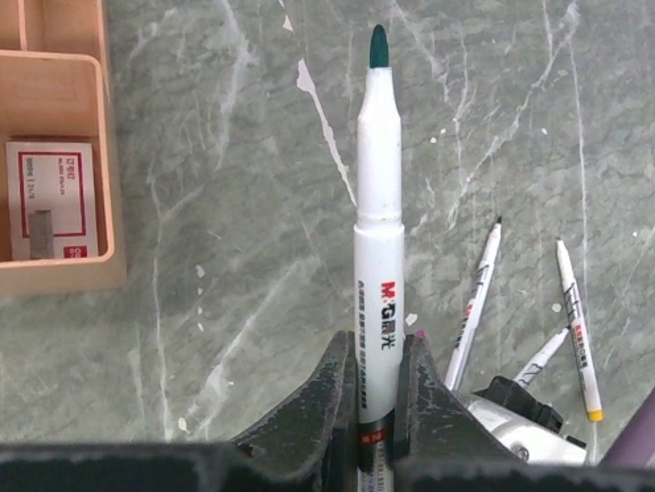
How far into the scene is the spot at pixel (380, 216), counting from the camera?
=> Depth: 11 cm.
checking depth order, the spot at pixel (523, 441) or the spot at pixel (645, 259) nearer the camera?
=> Looks like the spot at pixel (523, 441).
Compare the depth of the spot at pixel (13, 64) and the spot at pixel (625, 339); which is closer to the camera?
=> The spot at pixel (13, 64) is nearer.
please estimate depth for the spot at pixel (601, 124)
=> Approximately 43 cm.
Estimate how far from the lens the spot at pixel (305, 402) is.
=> Around 9 cm.
